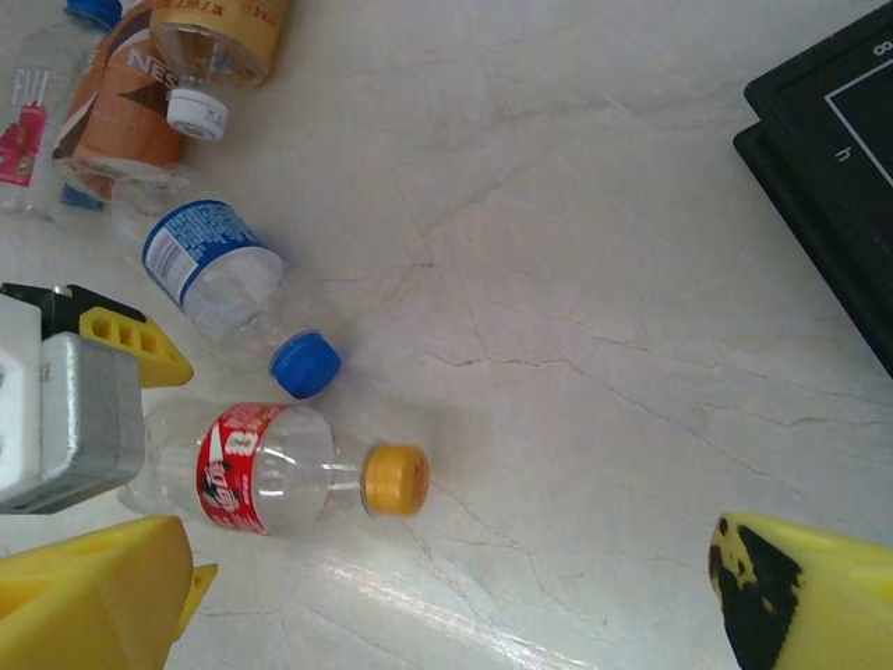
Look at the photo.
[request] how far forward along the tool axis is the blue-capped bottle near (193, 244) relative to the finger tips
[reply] Approximately 192mm
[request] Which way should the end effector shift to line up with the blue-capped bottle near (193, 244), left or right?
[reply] Left
